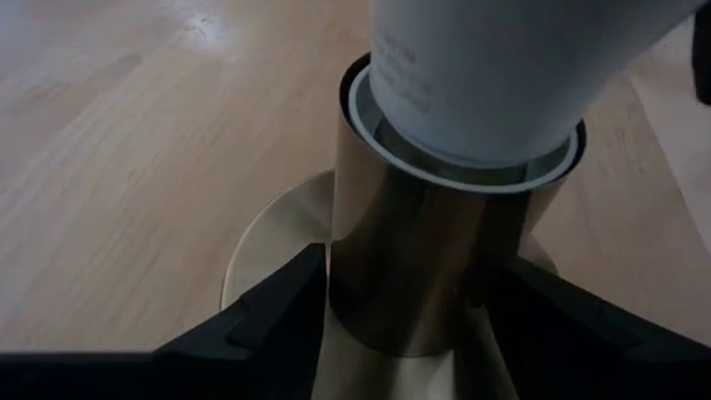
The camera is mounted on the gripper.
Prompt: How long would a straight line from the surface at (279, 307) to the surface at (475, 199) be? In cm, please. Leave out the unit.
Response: 3.8

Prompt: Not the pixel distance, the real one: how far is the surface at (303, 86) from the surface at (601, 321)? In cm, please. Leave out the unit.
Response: 18.0

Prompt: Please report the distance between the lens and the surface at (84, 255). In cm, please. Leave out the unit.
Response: 13.9

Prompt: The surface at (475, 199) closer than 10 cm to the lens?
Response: Yes.

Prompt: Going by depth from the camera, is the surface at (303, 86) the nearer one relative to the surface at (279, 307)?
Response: No.

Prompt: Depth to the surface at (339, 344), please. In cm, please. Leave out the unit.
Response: 11.1

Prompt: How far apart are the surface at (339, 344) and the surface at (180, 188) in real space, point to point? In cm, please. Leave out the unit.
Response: 9.3

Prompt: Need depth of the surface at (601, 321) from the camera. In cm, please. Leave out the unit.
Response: 6.6

